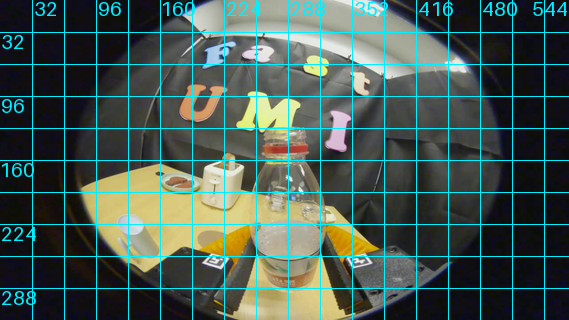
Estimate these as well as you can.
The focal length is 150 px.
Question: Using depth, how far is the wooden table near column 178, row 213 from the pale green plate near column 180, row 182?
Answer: around 27.7 cm

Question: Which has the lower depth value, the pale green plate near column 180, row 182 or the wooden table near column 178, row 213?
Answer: the wooden table

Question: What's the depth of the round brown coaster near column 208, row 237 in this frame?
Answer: around 31.5 cm

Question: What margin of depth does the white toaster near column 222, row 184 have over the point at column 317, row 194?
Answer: around 36.7 cm

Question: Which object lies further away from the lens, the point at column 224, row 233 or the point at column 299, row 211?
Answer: the point at column 224, row 233

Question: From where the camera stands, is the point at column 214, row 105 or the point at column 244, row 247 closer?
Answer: the point at column 244, row 247

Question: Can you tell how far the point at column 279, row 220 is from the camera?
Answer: around 8.8 cm

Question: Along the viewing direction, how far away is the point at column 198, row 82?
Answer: around 75.4 cm

